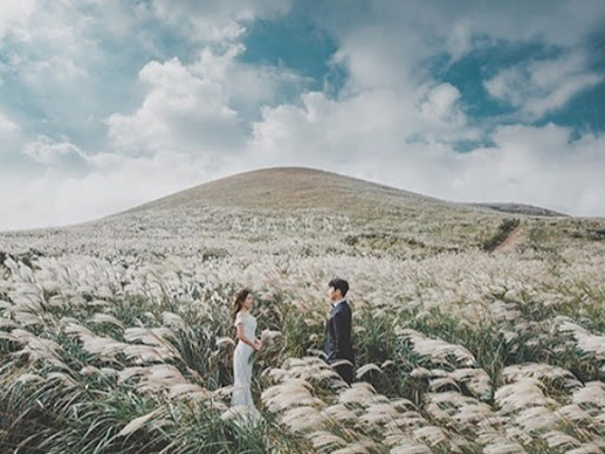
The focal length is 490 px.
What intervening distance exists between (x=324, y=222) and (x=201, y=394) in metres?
39.6

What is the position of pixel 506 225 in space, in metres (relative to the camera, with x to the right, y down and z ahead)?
(18.00, -0.15, 44.14)

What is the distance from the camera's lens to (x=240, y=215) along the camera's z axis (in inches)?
1958

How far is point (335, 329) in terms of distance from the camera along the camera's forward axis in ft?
21.6

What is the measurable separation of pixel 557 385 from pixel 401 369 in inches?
83.5

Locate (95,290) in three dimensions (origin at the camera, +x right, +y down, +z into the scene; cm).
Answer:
(-332, 102, 783)

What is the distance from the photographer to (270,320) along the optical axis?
861cm

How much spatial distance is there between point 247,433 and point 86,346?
5.99 ft

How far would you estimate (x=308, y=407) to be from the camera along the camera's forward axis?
11.3ft

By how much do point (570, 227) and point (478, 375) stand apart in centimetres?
4258

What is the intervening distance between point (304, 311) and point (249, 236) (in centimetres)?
2722

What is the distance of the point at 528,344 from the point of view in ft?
22.7

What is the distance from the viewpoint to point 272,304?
8.79 meters

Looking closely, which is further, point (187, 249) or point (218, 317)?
point (187, 249)

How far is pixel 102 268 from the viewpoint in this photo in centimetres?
915

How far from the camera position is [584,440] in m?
3.82

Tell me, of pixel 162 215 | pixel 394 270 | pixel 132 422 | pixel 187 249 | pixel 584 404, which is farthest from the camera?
pixel 162 215

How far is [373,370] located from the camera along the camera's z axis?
24.1 feet

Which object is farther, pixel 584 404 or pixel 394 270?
pixel 394 270

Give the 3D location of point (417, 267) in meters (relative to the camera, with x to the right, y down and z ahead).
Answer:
(3.23, 1.14, 14.04)

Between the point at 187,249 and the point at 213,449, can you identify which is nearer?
the point at 213,449

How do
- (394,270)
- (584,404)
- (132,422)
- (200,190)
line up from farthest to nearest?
1. (200,190)
2. (394,270)
3. (584,404)
4. (132,422)

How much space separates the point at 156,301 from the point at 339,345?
135 inches
